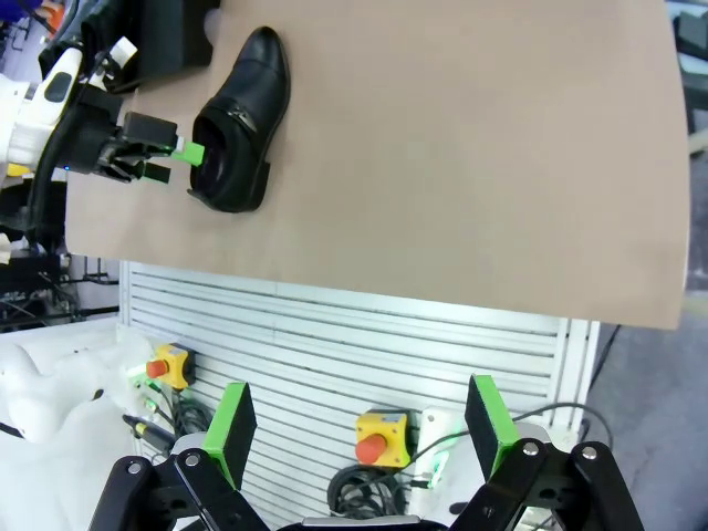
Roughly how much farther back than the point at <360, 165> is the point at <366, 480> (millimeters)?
151
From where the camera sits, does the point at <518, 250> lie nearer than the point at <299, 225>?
Yes
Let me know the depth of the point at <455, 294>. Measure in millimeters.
437
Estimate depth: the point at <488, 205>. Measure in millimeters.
413
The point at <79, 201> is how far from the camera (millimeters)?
793
